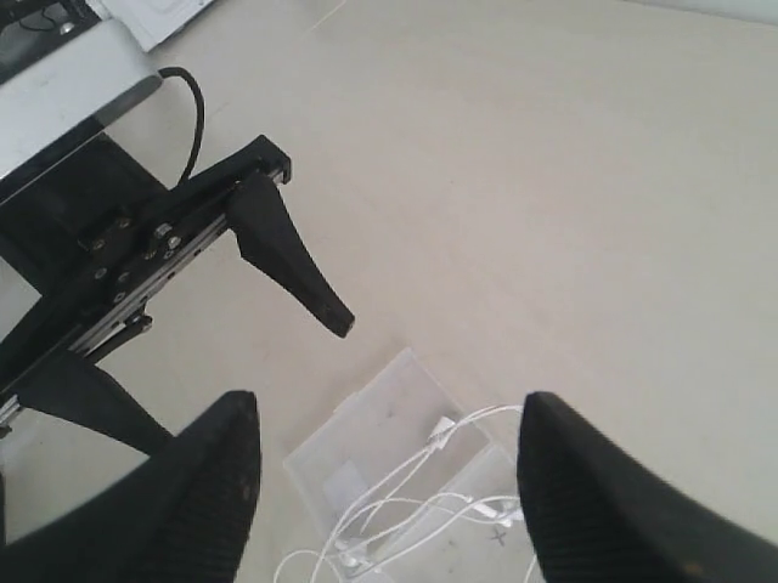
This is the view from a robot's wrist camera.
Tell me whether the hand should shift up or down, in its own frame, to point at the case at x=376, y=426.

You'd move down.

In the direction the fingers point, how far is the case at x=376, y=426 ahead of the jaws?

23.1 cm more.

